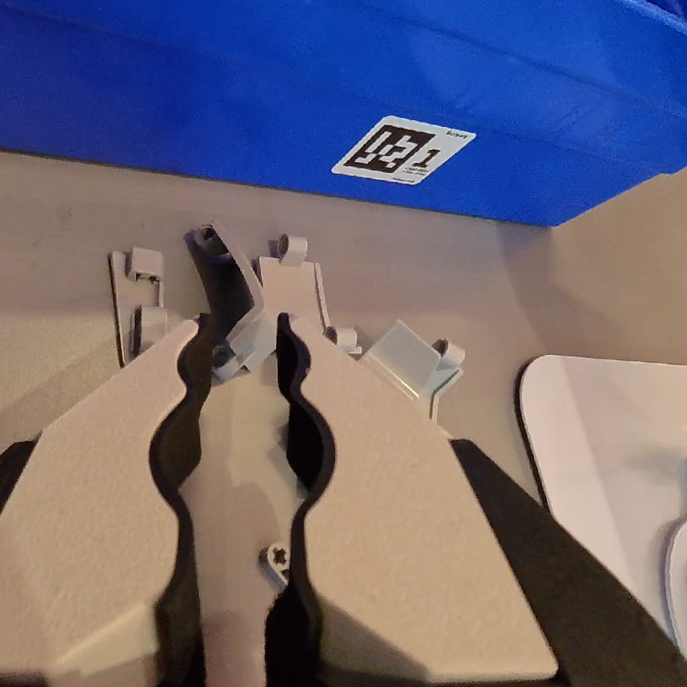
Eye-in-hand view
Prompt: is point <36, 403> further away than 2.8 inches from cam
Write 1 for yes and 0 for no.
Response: 1

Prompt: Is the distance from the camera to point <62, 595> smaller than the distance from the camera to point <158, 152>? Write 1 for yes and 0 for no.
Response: 1

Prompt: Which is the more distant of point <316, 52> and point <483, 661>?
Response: point <316, 52>

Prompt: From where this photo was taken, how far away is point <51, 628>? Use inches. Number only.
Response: 2.4

